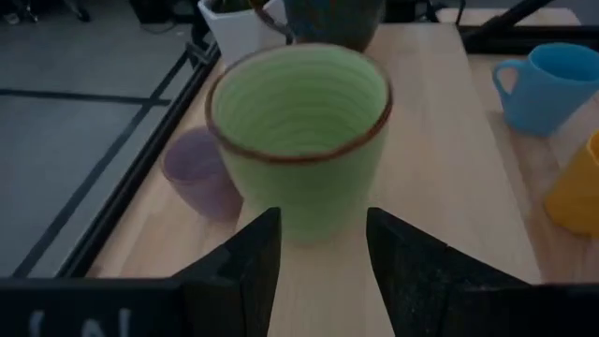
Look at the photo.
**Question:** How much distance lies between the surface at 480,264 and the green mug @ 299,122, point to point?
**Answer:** About 14.1 cm.

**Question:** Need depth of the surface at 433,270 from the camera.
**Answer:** About 6.4 cm.

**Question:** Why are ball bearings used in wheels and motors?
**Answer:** They reduce friction so parts can turn smoothly.

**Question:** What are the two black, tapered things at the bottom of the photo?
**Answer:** Gripper fingers

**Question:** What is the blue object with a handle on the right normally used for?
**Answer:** Holding drinks

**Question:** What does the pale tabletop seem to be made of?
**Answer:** Wood

